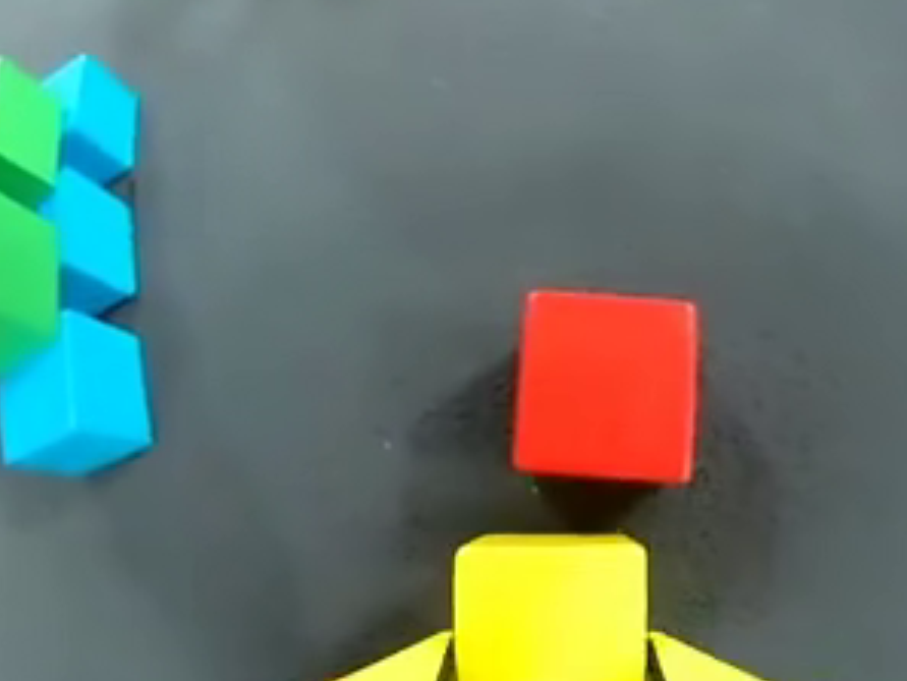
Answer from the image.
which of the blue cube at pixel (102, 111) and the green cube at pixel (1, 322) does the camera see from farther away The blue cube, I'd say.
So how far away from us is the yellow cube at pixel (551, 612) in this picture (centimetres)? Looks like 9.3 centimetres.
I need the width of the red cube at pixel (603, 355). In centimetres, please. 2.9 centimetres wide.
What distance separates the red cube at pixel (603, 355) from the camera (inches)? Estimated at 4.2 inches.
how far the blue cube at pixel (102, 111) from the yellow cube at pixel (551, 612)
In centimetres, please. Roughly 18.0 centimetres in a straight line.
